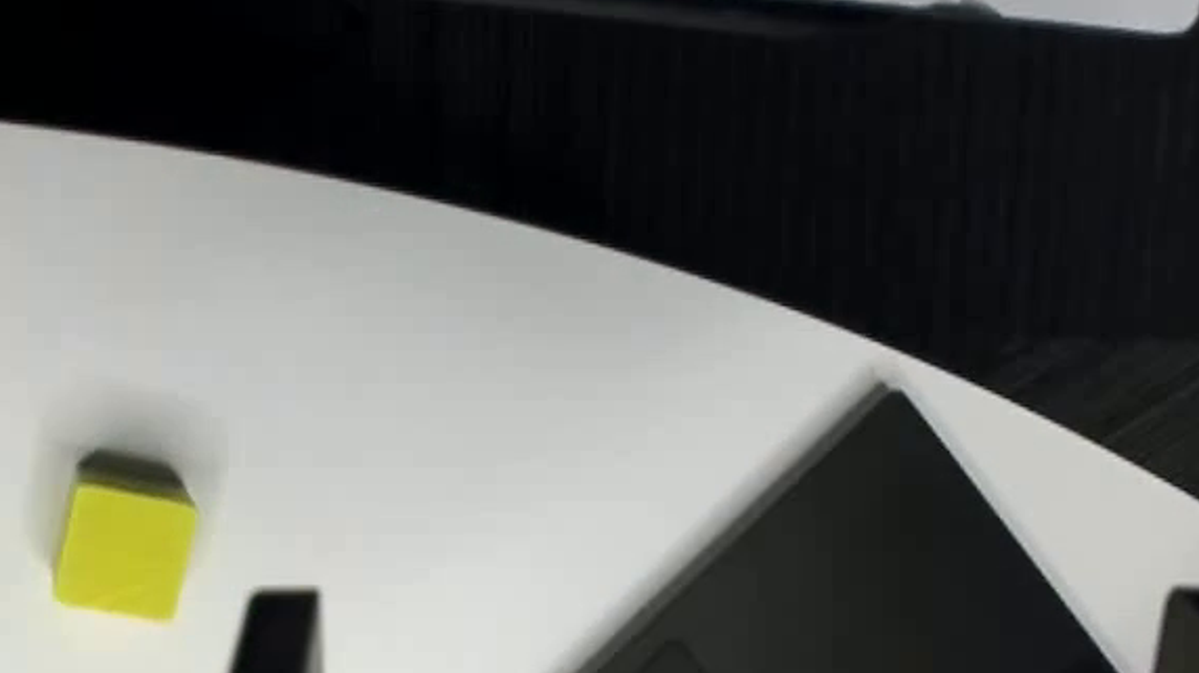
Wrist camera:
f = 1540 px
Set the gripper width for the yellow rectangular block at (126, 544): how wide is it?
3.1 cm, roughly.

Can you tell how far the yellow rectangular block at (126, 544) is from the camera?
Approximately 38.3 cm.

